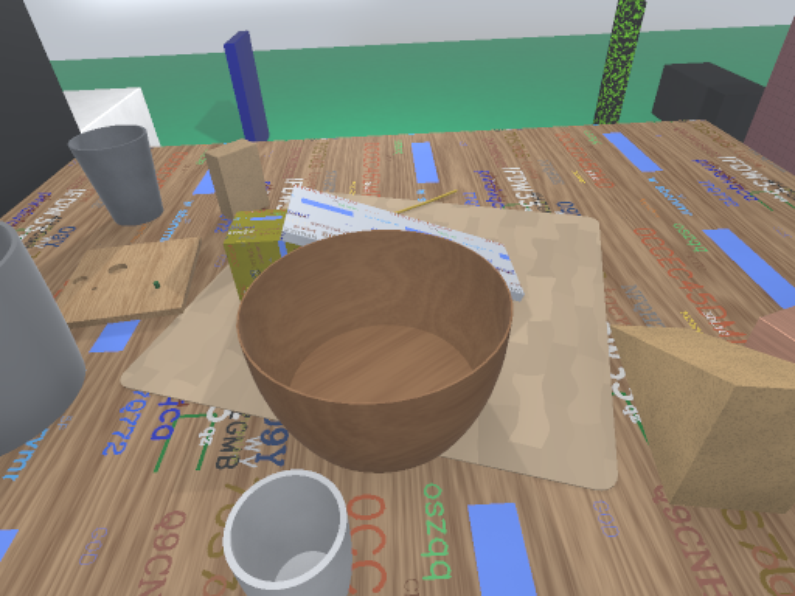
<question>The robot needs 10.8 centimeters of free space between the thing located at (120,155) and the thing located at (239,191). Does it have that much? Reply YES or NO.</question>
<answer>NO</answer>
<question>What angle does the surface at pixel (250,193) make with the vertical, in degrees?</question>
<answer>0 deg</answer>
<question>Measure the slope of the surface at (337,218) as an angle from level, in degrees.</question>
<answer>21 deg</answer>
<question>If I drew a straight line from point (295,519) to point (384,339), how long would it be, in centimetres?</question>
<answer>19.1 centimeters</answer>
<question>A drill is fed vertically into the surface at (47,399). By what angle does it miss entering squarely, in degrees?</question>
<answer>85 deg</answer>
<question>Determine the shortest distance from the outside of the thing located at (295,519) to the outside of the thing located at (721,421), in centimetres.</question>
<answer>20.4 centimeters</answer>
